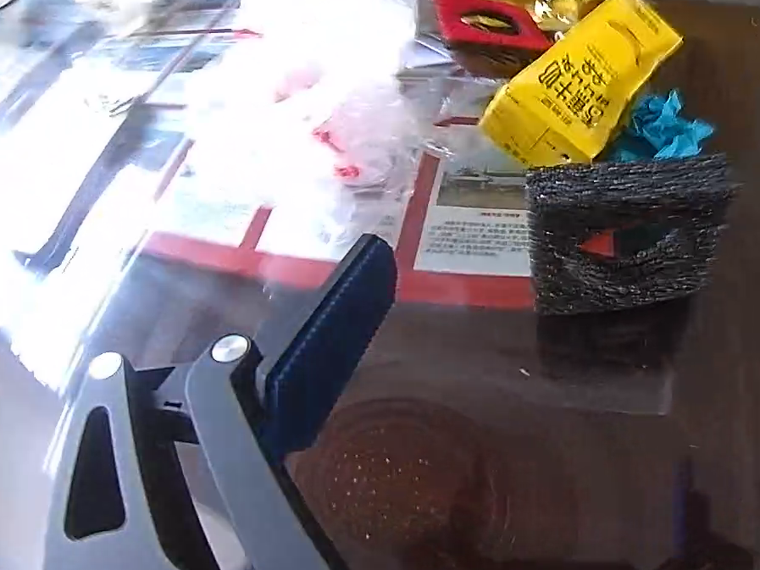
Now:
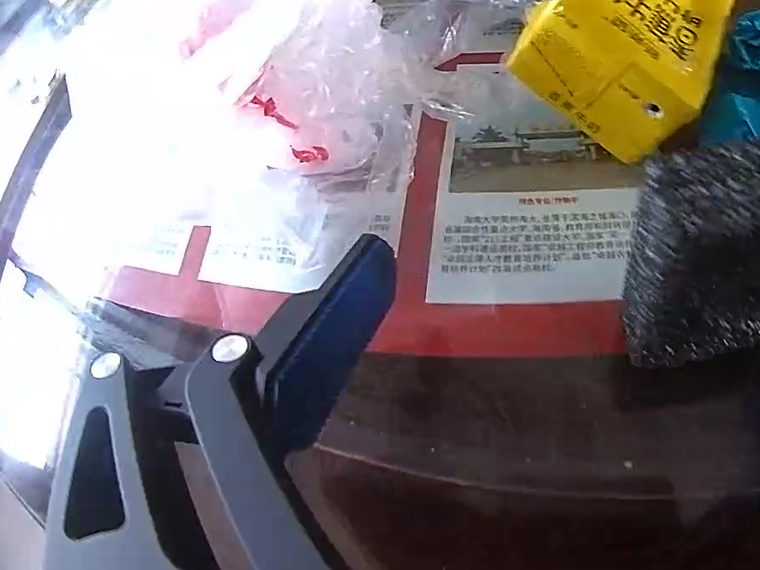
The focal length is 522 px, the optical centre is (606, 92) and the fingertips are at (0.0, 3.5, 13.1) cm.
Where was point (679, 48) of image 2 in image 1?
[587, 119]
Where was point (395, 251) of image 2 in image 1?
[394, 242]
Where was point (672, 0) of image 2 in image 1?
[590, 87]
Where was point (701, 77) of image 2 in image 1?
[599, 138]
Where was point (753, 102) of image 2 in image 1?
[633, 156]
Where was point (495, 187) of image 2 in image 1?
[467, 204]
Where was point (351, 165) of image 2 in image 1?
[373, 182]
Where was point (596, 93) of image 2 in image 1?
[531, 145]
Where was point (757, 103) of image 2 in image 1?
[635, 156]
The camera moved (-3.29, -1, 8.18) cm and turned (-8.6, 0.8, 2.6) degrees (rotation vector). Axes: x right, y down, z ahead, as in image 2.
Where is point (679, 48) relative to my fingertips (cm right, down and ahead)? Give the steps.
Same point in image 1: (587, 119)
Lens distortion: small
Without the rotation = (587, 119) rotated by (8.6, -0.8, -2.6) degrees = (579, 41)
Disparity in x = 579 - 679 = -100 px
Pixels from centre = 579 - 606 = -27 px
Depth = (focal length * move right - pixels from centre * move ahead) / disparity = (522 * (-3.29) - (-27) * 8.18) / (-100) = (-1717.38 - (-220.86)) / (-100) = -1496.52 / (-100) = 15.0 cm
Right of the camera = (x - centre x) * depth / focal length = (679 - 606) * 15.0 / 522 = 2.1 cm
Down from the camera = (y - centre y) * depth / focal length = (48 - 92) * 15.0 / 522 = -1.3 cm
Offset = (right, down, depth) - fingertips = (2.1, -1.3, 15.0) - (0.0, 3.5, 13.1) = (2.1, -4.8, 1.9) cm
Between the fingers? no
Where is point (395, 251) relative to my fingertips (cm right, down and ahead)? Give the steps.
Same point in image 1: (394, 242)
Lens distortion: large, but it has little effect on this depth
Without the rotation = (394, 242) rotated by (8.6, -0.8, -2.6) degrees = (398, 170)
Disparity in y = 170 - 251 = -81 px
Pixels from centre = 170 - 92 = 78 px
Depth = (focal length * move down - pixels from centre * move ahead) / disparity = (522 * (-1) - 78 * 8.18) / (-81) = (-522 - 638.04) / (-81) = -1160.04 / (-81) = 14.3 cm
Right of the camera ≈ -6.4 cm
Down from the camera ≈ 4.8 cm
Offset = (right, down, depth) - fingertips = (-6.4, 4.8, 14.3) - (0.0, 3.5, 13.1) = (-6.4, 1.3, 1.2) cm
Between the fingers? no
